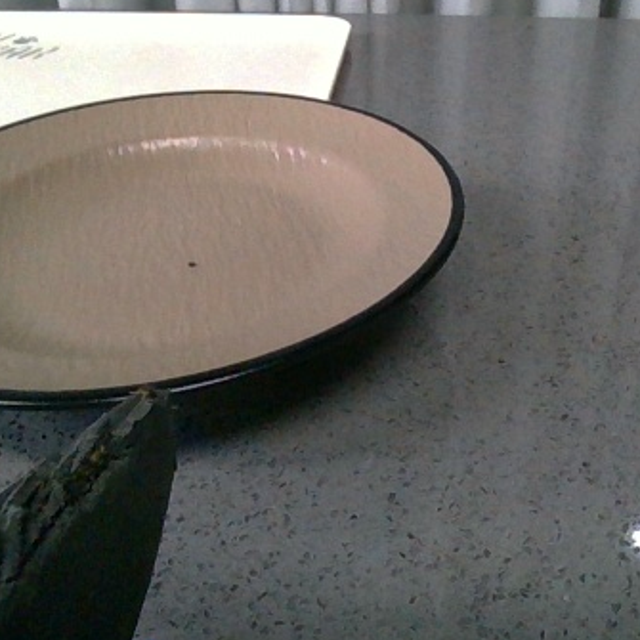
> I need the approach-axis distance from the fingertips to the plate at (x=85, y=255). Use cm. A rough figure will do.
~18 centimeters
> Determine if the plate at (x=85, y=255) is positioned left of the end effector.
Yes
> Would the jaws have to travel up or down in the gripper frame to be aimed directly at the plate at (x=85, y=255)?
Down
